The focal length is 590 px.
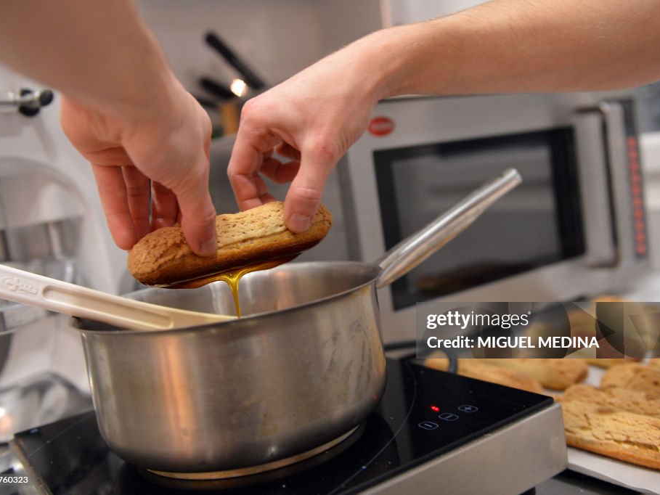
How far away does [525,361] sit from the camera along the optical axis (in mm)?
778

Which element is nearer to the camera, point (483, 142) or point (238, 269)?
point (238, 269)

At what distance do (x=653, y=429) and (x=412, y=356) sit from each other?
40 centimetres

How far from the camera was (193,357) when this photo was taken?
417mm

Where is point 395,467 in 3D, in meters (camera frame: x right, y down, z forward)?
(0.05, 0.16, 0.44)

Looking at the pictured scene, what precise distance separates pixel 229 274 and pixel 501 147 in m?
0.67

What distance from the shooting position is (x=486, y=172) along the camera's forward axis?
1.04 m

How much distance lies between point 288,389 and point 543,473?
0.24 m

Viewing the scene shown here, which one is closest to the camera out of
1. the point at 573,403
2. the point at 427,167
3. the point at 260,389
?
the point at 260,389

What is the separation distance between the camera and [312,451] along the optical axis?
0.49 m

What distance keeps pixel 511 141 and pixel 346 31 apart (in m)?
0.57

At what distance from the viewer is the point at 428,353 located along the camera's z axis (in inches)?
33.8

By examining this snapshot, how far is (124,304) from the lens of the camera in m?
0.46

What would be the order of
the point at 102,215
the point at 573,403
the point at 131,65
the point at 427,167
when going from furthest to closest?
1. the point at 427,167
2. the point at 102,215
3. the point at 573,403
4. the point at 131,65

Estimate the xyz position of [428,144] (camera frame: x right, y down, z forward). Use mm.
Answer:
(160, -166, 957)

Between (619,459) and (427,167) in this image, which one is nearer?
(619,459)

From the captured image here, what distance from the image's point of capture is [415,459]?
0.45 m

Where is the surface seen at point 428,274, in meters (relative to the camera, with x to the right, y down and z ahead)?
(0.16, 0.04, 0.95)

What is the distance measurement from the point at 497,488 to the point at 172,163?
0.36 m

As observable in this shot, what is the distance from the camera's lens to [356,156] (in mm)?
866

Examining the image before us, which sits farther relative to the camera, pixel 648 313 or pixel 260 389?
pixel 648 313

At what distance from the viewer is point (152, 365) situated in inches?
16.7

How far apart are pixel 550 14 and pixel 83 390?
0.74 metres
